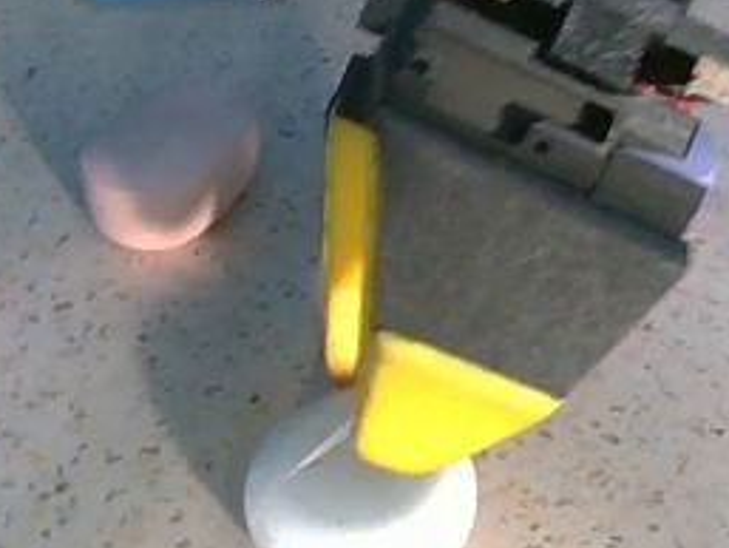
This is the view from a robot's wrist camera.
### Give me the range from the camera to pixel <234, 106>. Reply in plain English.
About 33.4 centimetres from the camera.

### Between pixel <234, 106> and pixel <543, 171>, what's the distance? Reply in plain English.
It's about 16.6 centimetres.

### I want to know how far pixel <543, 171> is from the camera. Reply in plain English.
Pixel <543, 171> sits about 18.7 centimetres away.

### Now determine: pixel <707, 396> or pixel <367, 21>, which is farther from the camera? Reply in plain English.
The more distant is pixel <707, 396>.

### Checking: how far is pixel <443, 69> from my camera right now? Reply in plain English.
18.3 centimetres or so.

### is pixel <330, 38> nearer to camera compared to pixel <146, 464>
No.

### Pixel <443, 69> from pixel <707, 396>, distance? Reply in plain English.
14.2 centimetres or so.

